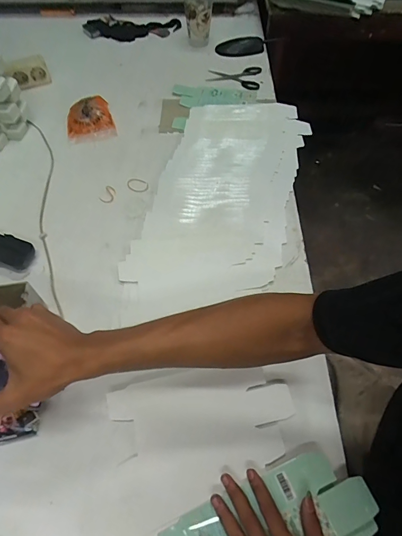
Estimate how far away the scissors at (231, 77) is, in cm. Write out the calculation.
Edge pixels: (209, 71), (261, 71)
Real size across the line of sight ≈ 13.8 cm
Size in pixels = 261 − 209 = 52 px
Focal length ≈ 340 px
Depth = focal length × real size ÷ size in pixels = 340 × 13.8 ÷ 52 = 90.2 cm
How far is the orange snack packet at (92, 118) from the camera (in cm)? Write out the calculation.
Edge pixels: (67, 125), (115, 125)
Real size across the line of sight ≈ 11.3 cm
Size in pixels = 115 − 67 = 48 px
Depth = focal length × real size ÷ size in pixels = 340 × 11.3 ÷ 48 = 80.0 cm
